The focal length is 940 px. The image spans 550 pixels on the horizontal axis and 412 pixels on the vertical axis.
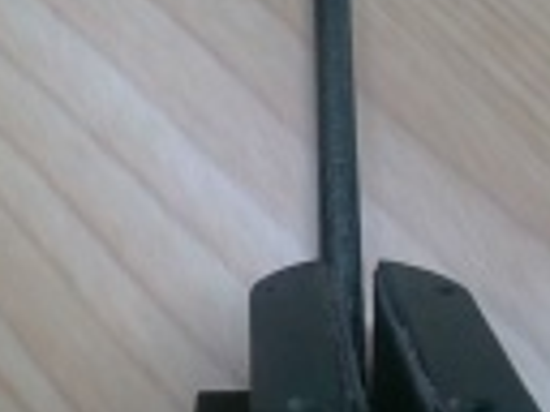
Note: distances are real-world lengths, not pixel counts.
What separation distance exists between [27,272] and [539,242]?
6.5 cm

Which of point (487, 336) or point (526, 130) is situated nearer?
point (487, 336)

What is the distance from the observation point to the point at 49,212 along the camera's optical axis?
12.2 centimetres

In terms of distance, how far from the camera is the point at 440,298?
8.9cm

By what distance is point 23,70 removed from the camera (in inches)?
5.15

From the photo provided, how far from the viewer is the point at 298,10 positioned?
13.4 centimetres

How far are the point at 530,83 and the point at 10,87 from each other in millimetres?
71

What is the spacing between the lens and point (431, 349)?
0.261 ft

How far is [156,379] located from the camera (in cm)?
11.3

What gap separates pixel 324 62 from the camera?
0.13 meters

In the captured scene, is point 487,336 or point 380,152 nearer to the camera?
point 487,336

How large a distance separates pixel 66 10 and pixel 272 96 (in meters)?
0.03

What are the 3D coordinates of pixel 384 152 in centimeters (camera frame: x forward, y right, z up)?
(12.4, 1.4, 0.7)

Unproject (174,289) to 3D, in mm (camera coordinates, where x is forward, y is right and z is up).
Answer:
(117, -13, -11)

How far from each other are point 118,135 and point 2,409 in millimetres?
39

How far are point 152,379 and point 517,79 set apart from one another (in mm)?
63

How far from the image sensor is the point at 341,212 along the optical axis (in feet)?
0.40

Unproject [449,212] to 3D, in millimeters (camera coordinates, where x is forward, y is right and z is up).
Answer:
(121, 22, -1)

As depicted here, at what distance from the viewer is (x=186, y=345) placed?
115mm

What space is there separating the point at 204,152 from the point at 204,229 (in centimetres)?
1.1
